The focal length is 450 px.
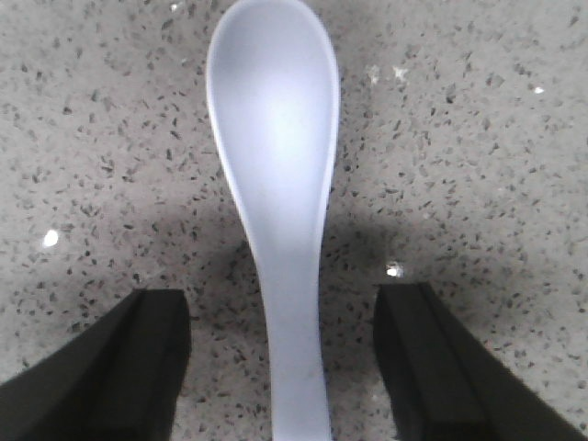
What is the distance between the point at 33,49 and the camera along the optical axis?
0.14 metres

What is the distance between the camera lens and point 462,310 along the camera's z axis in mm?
150

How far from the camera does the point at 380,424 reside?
14.9 cm

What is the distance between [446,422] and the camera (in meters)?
0.07

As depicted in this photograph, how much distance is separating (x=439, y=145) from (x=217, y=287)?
0.273 ft

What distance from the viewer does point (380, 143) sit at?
145 millimetres

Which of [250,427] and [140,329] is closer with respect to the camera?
[140,329]

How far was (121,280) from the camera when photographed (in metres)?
0.15

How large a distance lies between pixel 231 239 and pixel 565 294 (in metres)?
0.11

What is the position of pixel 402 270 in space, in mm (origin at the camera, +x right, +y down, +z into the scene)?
(39, 22, 148)

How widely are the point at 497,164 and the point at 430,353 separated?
84 millimetres

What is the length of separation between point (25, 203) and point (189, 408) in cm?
8.4

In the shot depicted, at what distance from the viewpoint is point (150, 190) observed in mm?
144

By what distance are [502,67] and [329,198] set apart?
0.07 meters

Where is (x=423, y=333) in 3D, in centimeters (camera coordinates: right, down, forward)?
(2.8, 2.6, 9.0)

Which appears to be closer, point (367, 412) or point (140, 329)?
point (140, 329)

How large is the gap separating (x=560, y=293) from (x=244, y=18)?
5.18 inches

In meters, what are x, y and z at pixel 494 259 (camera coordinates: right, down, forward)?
(0.069, 0.019, 0.148)

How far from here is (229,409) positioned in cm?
14.7

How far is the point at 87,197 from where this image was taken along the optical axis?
145 mm
